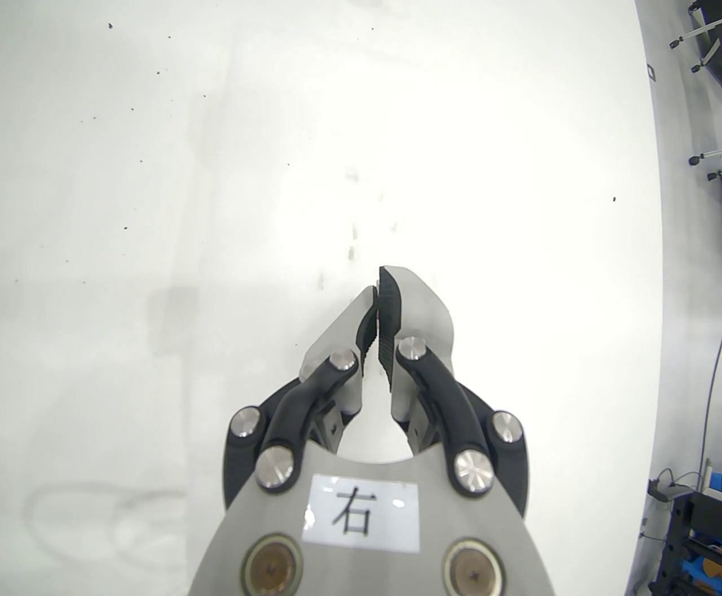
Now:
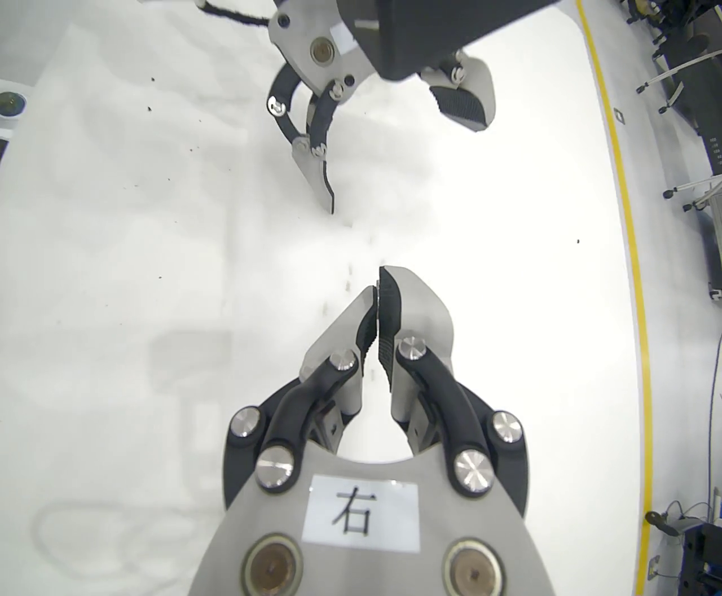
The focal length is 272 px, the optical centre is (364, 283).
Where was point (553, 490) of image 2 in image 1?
[560, 468]
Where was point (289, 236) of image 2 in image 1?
[278, 183]
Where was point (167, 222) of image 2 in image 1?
[131, 165]
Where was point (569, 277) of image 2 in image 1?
[600, 242]
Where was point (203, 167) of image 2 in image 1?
[172, 97]
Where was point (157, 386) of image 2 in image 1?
[128, 357]
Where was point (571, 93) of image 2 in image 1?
[615, 29]
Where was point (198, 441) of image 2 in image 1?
[179, 417]
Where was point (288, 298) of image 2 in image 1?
[277, 258]
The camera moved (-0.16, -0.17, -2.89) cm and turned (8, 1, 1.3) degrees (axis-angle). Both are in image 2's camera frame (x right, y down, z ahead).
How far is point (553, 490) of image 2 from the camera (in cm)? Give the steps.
In image 1: (560, 468)
Lens distortion: too large to triangulate
Depth ≈ 22.7 cm
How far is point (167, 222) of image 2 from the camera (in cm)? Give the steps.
In image 1: (131, 165)
Lens distortion: too large to triangulate
Depth ≈ 17.5 cm
